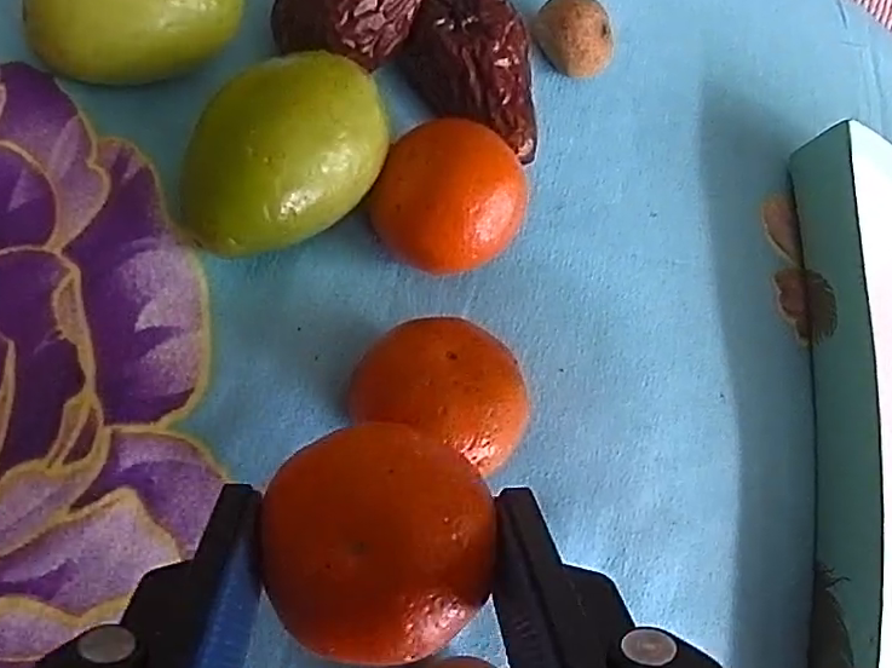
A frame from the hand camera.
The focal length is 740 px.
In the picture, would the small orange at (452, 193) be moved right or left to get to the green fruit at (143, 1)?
Left
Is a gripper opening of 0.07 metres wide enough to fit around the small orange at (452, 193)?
Yes
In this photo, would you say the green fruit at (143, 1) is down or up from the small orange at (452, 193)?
Up
